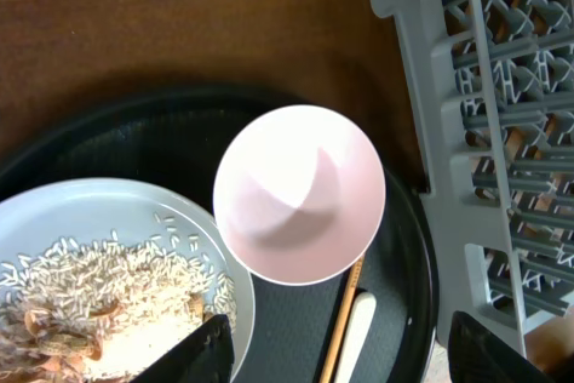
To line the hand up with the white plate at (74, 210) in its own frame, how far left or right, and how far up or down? 6.6 inches to the left, 1.7 inches down.
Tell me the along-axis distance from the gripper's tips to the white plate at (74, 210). 5.6 inches.
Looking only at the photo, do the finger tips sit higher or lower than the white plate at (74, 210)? Lower.
